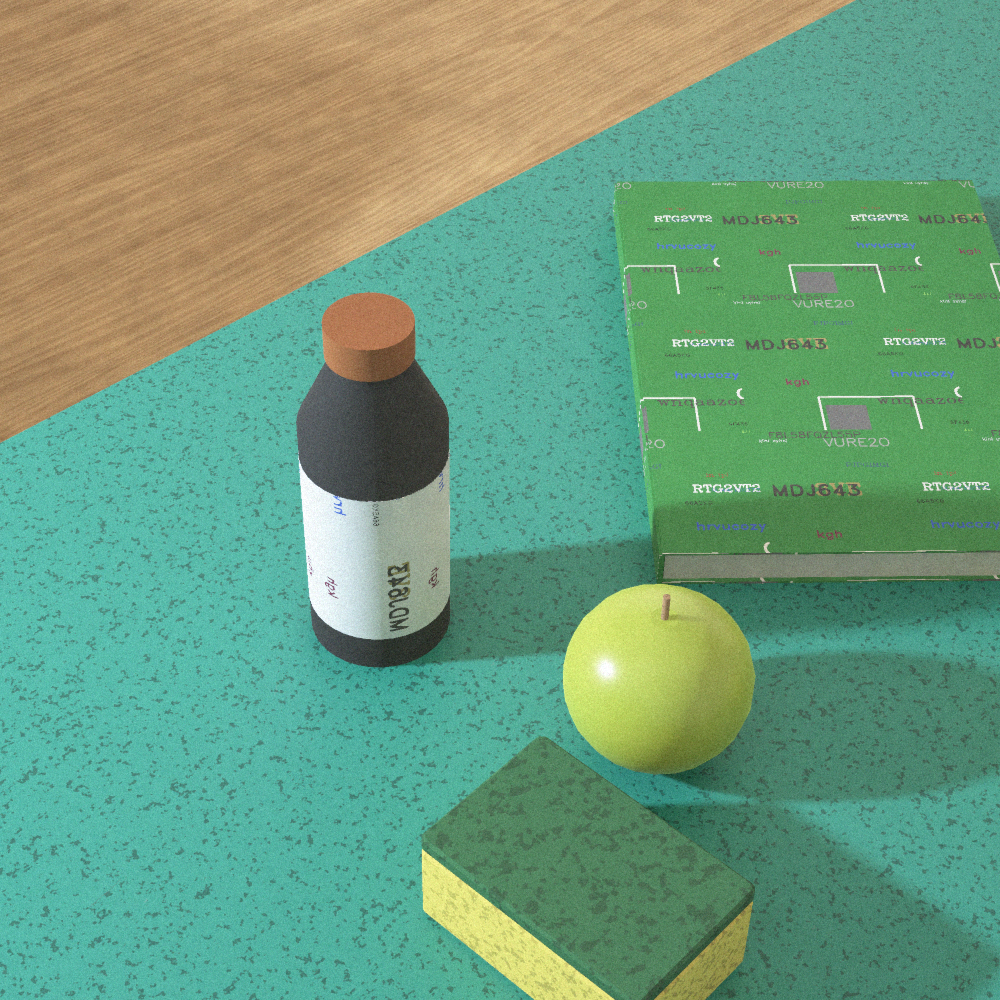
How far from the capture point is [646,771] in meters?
0.658

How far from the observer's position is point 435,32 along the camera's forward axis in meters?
2.386

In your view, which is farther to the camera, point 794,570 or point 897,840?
point 794,570

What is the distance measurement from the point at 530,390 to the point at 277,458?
0.111 meters

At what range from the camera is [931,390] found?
0.800 meters

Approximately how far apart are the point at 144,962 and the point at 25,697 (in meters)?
0.123

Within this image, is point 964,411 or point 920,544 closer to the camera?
point 920,544

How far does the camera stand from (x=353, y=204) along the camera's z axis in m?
2.122

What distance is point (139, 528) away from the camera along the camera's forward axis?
2.491 ft

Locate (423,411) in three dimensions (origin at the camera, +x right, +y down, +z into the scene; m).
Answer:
(-0.025, -0.029, 0.646)

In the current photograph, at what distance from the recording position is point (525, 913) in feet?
1.921

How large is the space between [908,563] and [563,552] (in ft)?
0.427

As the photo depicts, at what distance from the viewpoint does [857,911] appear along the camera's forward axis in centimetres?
63.5

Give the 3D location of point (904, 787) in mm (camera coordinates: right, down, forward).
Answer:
(138, 98, 672)

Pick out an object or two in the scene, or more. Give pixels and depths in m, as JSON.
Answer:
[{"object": "bottle", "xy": [375, 488], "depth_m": 0.648}, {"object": "sponge", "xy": [582, 887], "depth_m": 0.593}]

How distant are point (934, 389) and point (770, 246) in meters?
0.113

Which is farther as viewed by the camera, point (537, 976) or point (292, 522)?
point (292, 522)

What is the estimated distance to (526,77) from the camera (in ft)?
7.591
